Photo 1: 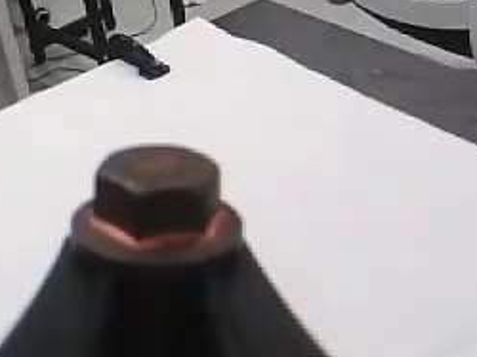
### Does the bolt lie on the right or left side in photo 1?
left

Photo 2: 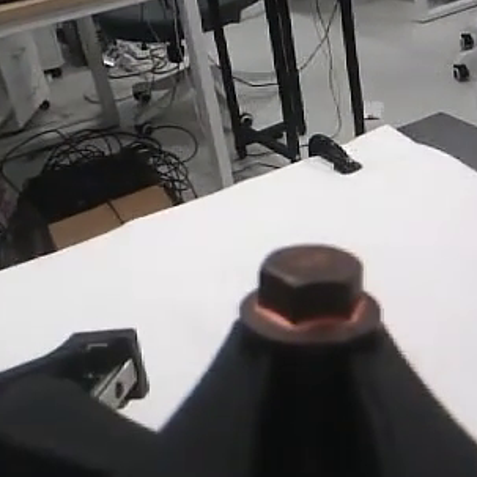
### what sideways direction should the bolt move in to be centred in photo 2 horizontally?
left

